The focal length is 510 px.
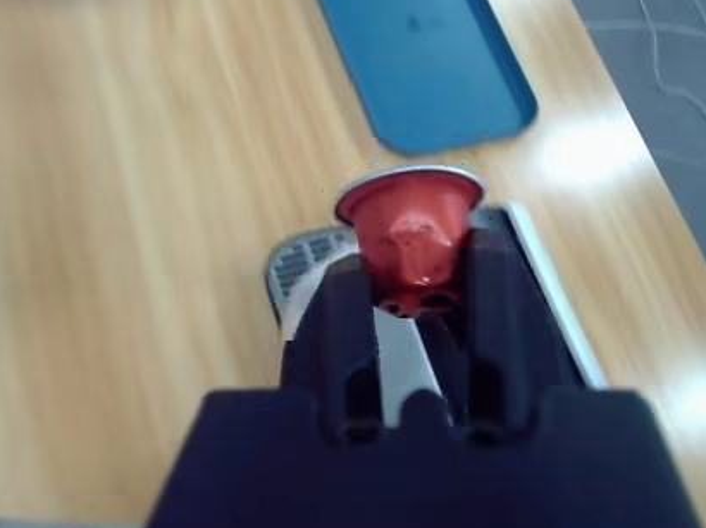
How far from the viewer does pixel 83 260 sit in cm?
35.4

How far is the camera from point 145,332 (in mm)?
346

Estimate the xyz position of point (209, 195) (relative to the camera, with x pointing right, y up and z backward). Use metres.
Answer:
(-0.102, 0.049, -0.385)

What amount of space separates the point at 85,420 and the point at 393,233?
0.283 metres

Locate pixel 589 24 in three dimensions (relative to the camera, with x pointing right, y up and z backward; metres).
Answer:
(0.790, 0.805, -1.638)

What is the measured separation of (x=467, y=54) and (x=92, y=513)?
18.01 inches

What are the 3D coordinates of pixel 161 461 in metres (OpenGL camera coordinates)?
(-0.114, -0.119, -0.323)

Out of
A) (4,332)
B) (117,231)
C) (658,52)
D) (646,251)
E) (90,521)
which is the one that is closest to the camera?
(90,521)

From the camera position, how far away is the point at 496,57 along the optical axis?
0.484 meters

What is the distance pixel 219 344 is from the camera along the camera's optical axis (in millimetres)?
352

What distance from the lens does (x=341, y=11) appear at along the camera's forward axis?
0.464 metres

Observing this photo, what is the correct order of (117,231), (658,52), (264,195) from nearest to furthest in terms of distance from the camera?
(117,231), (264,195), (658,52)

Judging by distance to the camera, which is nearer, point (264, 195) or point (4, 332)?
point (4, 332)

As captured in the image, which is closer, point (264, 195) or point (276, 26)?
point (264, 195)

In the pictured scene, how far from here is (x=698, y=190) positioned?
4.915 ft

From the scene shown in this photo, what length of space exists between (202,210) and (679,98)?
5.931 feet

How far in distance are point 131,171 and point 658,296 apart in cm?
44.3

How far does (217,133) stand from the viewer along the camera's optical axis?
403mm

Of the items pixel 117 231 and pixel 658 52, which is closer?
pixel 117 231

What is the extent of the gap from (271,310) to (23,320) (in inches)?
5.70

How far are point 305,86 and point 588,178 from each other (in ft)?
0.881

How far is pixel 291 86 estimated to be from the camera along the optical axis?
429 mm

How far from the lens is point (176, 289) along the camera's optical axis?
0.359m
